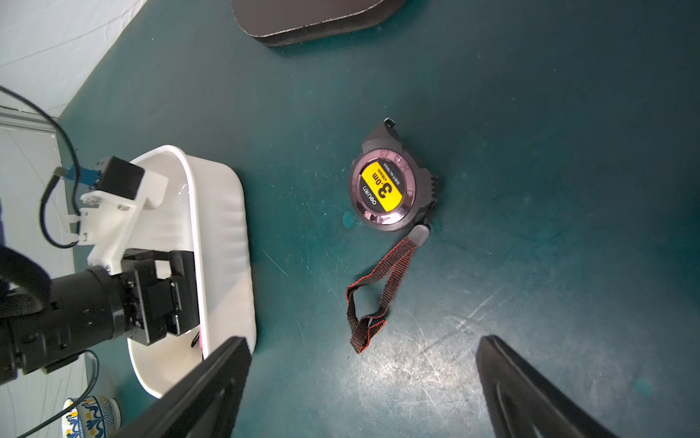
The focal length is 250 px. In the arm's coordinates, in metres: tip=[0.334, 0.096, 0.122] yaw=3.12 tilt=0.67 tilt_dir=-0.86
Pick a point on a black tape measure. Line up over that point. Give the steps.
Black tape measure: pixel (392, 187)
Where the gripper would land: (425, 285)
Offset right in the picture ≈ -0.013 m
Offset up in the picture ≈ 0.069 m
Picture right, in the arm's axes = (cos(yaw), sin(yaw)) = (cos(3.12), sin(3.12)) = (-1.000, 0.022)
Picture up, in the arm's axes = (-sin(yaw), cos(yaw)) = (-0.022, -1.000)
Move = offset right × picture right + offset up × picture up = -0.013 × (-1.000, 0.022) + 0.069 × (-0.022, -1.000) = (0.011, -0.069) m
Target = tip + move = (0.334, 0.096) + (0.011, -0.069) = (0.345, 0.027) m
Length of the move = √(0.011² + (-0.069)²) = 0.070 m
Already lined up (within 0.02 m)? 0.070 ≥ 0.02, so no
